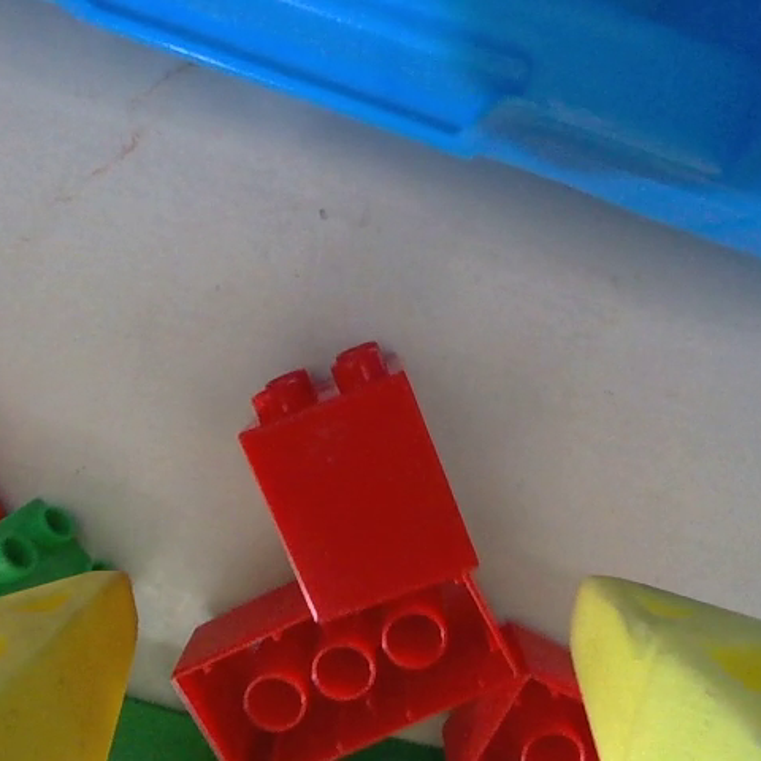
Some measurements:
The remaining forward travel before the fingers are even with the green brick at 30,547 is 1.1 inches.
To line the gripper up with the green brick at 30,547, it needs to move 2.6 inches left.
